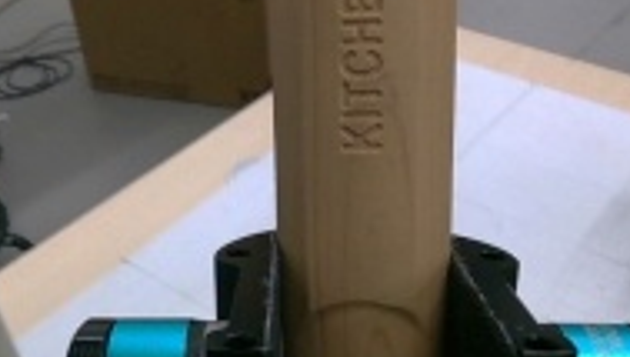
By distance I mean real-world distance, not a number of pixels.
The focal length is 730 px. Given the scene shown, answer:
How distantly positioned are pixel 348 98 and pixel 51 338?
0.41 m

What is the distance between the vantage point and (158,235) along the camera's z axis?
532 mm

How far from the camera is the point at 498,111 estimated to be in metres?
0.66

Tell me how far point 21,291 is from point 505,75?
48.3 cm

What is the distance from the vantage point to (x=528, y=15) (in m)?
2.28

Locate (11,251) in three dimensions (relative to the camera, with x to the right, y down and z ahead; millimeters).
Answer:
(-606, 146, 1414)

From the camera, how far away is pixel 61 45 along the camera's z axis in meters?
2.15

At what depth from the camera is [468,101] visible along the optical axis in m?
0.68

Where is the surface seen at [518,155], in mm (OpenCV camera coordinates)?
(167, -18, 609)

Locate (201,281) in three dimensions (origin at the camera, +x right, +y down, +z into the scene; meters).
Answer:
(-0.078, 0.071, 0.489)

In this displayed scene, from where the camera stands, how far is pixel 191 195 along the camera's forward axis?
57.0 cm

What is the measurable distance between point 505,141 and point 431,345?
55.1cm

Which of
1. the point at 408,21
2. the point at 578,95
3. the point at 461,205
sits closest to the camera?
the point at 408,21

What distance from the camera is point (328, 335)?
9.4cm

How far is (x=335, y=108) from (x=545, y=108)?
61.4 cm

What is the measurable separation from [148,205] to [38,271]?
0.10 metres

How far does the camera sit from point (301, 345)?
3.74 inches

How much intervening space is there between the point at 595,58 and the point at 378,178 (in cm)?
213.6

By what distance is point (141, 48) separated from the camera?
1818mm

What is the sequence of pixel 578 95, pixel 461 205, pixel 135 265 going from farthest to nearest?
pixel 578 95 → pixel 461 205 → pixel 135 265

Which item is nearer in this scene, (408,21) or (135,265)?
(408,21)

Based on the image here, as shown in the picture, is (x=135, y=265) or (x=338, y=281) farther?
(x=135, y=265)

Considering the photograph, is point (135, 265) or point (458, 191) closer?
point (135, 265)
